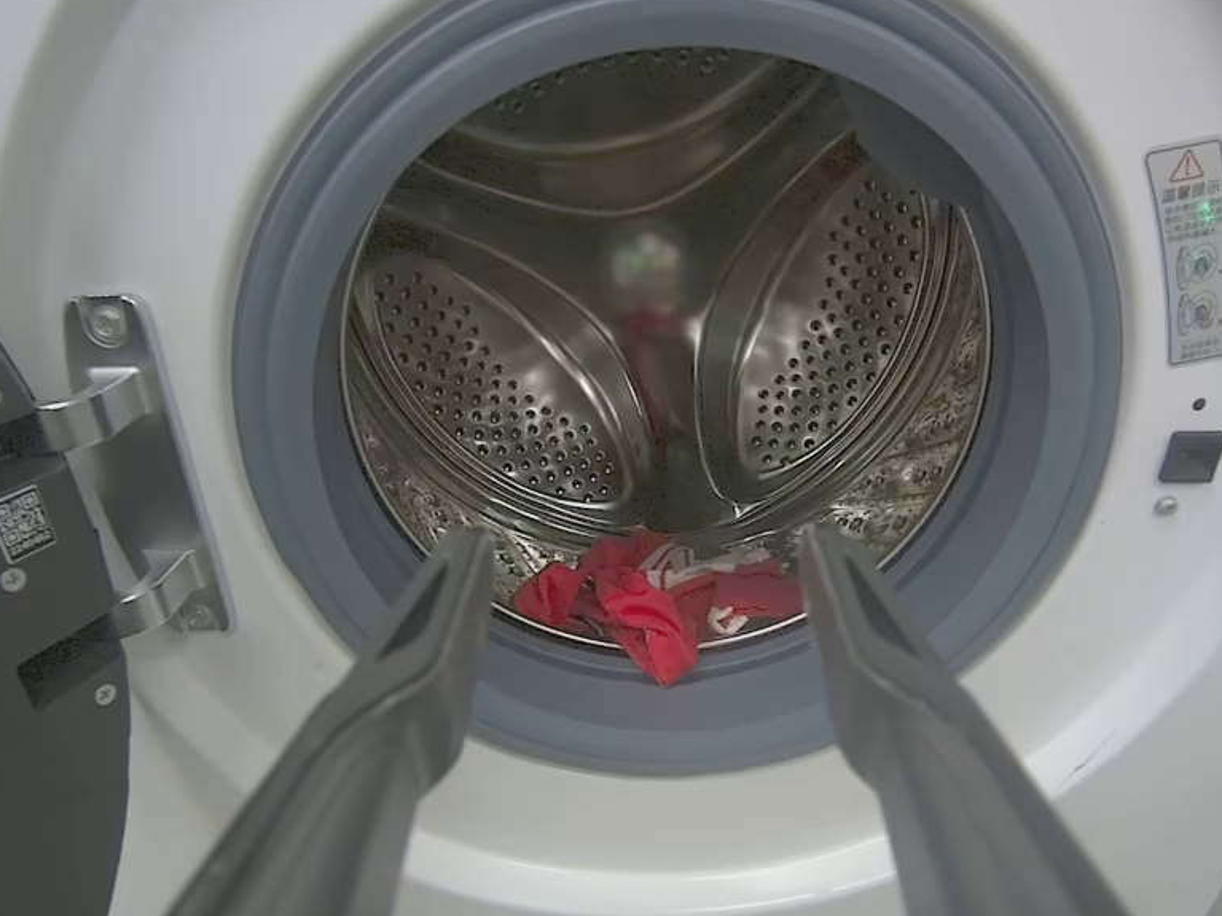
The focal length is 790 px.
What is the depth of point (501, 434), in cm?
71.8
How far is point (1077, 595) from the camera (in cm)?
34.8
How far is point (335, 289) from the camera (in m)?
0.280
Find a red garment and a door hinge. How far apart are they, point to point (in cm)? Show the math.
Red garment: pixel (649, 598), depth ~ 42.2 cm
Door hinge: pixel (112, 430), depth ~ 26.9 cm
Gap across the image ~ 19.8 cm
Depth gap = 42.2 - 26.9 = 15.3 cm
Straight-line distance = sqrt(gap across the image**2 + depth gap**2) = sqrt(19.8**2 + 15.3**2) = 25.0 cm
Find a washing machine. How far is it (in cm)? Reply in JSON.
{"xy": [225, 266], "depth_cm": 27.0}
